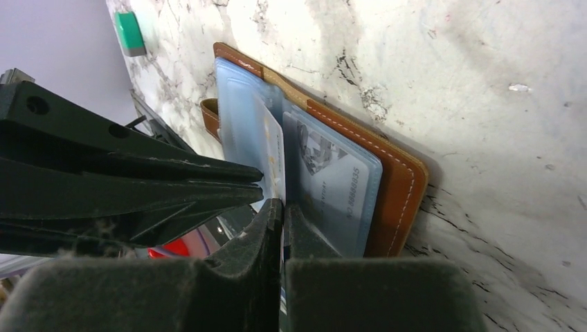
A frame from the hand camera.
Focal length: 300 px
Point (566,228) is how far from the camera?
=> 68 millimeters
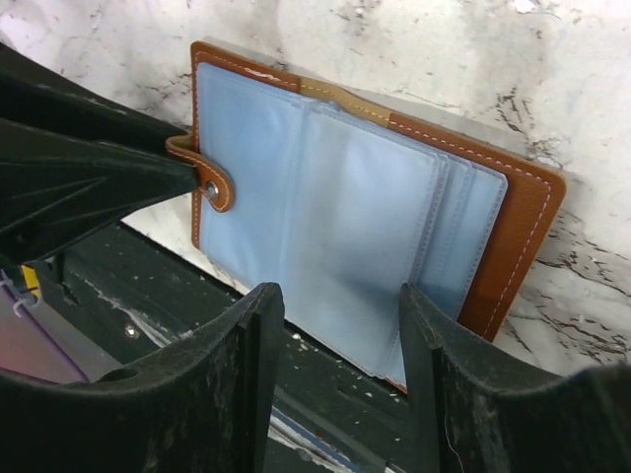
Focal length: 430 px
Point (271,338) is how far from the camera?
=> 132 millimeters
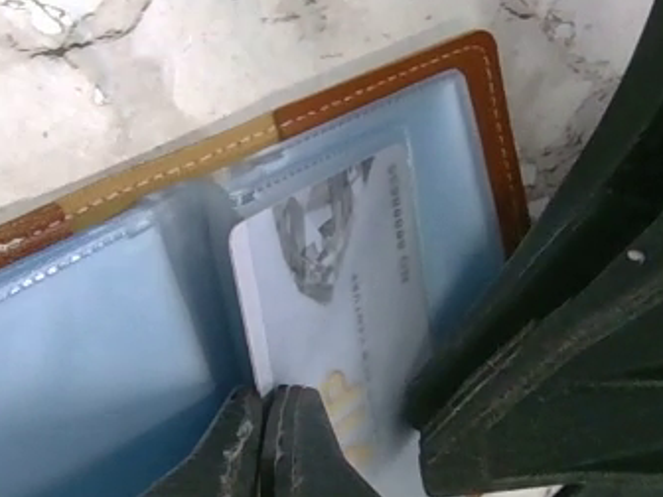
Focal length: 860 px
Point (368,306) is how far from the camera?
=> 166 millimeters
